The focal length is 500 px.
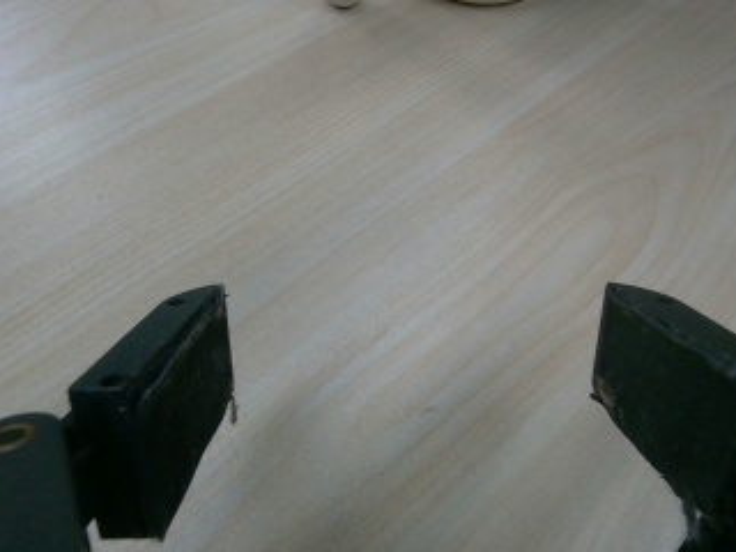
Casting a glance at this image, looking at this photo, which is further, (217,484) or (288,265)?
(288,265)

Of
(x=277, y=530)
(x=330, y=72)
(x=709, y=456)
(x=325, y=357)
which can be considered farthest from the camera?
(x=330, y=72)

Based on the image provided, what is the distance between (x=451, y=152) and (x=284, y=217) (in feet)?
0.197

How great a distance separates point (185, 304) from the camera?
3.33 inches

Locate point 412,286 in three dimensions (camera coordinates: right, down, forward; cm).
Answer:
(1.3, 0.3, 14.1)

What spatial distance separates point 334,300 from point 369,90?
0.087m

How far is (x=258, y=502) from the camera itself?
11.2cm

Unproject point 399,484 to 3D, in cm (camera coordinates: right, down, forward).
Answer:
(0.7, 4.8, 11.4)

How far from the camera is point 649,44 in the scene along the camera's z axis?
199 millimetres

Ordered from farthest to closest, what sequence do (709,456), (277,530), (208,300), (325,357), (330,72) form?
(330,72) → (325,357) → (277,530) → (208,300) → (709,456)

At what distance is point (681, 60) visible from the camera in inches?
7.65

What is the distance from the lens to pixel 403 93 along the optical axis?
0.181m

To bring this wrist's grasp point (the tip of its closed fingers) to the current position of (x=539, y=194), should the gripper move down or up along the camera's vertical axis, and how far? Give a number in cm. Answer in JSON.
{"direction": "up", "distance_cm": 3.4}

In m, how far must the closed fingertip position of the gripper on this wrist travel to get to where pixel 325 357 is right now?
0.030

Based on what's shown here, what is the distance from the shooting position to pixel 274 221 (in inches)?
5.94

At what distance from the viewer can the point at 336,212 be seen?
15.3 centimetres

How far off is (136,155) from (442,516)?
0.463 ft

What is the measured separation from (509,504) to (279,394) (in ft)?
0.196

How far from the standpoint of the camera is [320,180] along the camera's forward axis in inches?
6.27

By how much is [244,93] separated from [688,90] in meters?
0.166

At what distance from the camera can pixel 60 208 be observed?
152mm

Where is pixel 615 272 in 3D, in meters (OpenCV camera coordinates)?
(0.072, -0.001, 0.144)

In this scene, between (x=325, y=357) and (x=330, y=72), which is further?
(x=330, y=72)

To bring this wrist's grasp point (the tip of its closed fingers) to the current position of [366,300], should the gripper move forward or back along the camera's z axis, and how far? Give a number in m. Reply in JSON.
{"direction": "forward", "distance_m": 0.025}

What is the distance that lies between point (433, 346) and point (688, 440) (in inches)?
2.68

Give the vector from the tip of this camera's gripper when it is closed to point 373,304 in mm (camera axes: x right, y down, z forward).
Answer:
(-10, 0, 24)

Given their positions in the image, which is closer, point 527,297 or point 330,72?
point 527,297
